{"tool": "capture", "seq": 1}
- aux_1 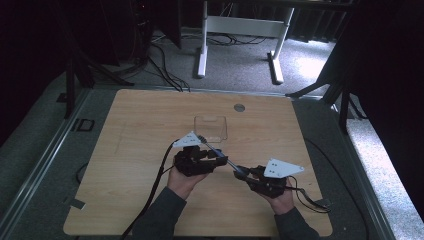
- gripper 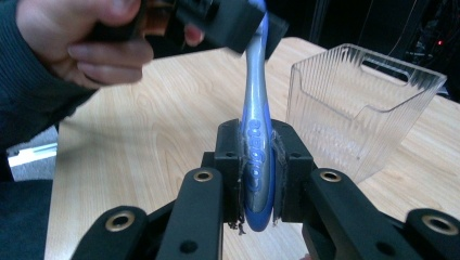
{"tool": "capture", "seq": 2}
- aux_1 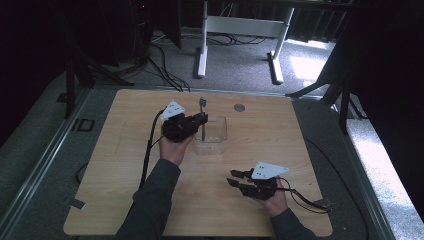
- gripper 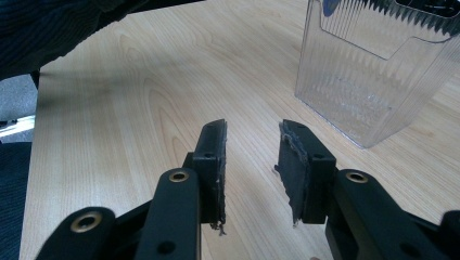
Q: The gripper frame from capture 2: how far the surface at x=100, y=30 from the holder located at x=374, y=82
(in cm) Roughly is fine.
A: About 43 centimeters
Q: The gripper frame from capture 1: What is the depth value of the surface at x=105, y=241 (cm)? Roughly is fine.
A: About 5 centimeters
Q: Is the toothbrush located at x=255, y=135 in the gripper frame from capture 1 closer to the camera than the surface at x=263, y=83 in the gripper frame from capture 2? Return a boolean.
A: True
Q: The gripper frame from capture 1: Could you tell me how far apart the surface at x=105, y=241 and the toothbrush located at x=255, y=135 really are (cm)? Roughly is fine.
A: About 6 centimeters
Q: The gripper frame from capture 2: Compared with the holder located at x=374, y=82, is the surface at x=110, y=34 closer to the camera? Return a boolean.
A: False
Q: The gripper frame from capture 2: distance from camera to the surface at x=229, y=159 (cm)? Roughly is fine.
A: About 21 centimeters
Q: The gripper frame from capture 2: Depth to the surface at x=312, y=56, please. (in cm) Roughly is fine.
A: About 22 centimeters
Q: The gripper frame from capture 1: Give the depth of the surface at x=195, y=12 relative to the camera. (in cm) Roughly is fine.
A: About 11 centimeters
